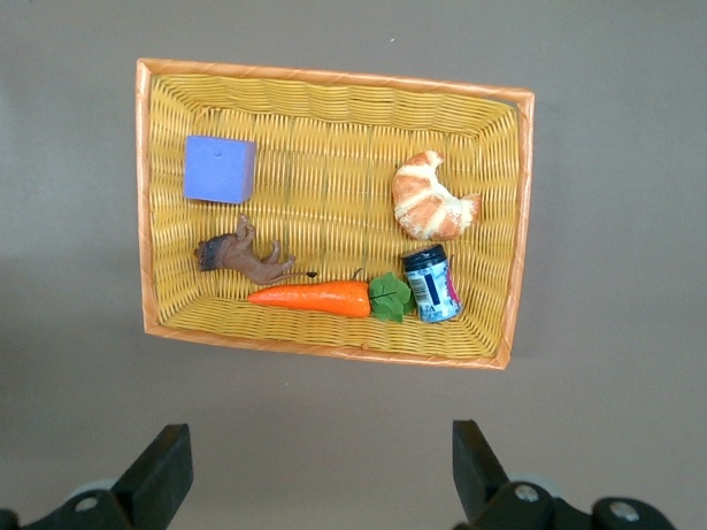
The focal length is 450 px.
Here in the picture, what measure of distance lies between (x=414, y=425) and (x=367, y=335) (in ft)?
0.474

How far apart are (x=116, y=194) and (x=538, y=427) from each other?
1.892 feet

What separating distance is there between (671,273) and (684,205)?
78 mm

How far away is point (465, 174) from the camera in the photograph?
49.6 cm

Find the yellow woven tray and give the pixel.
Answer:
[501, 219]

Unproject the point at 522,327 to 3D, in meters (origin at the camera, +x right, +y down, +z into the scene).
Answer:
(0.199, 0.073, 0.522)

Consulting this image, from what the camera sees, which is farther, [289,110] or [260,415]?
[260,415]

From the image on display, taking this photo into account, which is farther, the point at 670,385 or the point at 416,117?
the point at 670,385

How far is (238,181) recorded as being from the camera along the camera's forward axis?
0.449m

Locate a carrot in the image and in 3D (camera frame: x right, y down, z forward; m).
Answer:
(316, 298), at (-0.041, 0.037, 0.497)

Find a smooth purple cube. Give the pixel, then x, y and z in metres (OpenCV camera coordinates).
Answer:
(221, 170), at (-0.133, -0.095, 0.446)

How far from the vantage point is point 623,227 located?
1.646 feet

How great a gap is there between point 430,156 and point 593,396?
0.347m

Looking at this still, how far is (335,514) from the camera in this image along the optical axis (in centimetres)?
56.4

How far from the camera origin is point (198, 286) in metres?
0.521

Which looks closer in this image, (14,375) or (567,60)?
(567,60)

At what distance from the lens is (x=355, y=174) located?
0.503 metres

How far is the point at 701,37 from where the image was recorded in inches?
18.56

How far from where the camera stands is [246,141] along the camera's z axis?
1.476 feet

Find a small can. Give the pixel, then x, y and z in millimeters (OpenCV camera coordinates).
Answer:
(432,284), at (84, 21, 475)

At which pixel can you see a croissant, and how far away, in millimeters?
(432, 198), 464 millimeters

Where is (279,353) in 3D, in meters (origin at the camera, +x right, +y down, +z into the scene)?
(-0.089, 0.107, 0.538)
